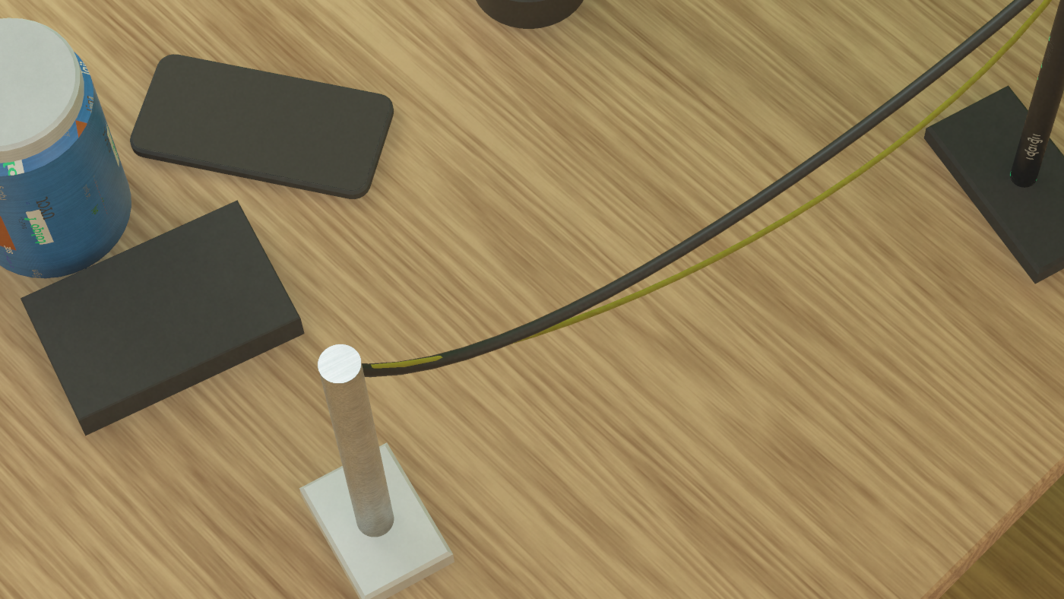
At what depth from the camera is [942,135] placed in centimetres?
134.3

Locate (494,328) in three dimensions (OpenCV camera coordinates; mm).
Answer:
(-21, 16, 1312)

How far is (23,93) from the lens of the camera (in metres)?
1.23

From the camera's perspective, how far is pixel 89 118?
1.25 m

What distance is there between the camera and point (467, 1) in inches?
55.64

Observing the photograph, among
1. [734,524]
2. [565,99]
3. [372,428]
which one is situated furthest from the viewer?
[565,99]

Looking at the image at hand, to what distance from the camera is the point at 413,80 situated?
1.39 metres

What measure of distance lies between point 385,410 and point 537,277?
114 mm

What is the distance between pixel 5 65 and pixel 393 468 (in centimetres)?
28.9

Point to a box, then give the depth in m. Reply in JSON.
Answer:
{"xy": [162, 317], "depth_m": 1.299}

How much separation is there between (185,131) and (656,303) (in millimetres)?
288

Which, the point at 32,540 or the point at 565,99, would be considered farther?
the point at 565,99

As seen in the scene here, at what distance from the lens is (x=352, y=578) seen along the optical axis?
1.23 meters

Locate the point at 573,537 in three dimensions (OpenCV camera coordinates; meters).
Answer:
(0.022, 0.125, 1.254)

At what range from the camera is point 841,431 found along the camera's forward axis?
127.8 cm

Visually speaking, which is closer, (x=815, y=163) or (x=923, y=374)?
(x=815, y=163)

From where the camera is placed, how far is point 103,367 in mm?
1286

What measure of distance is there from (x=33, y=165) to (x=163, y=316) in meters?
0.12
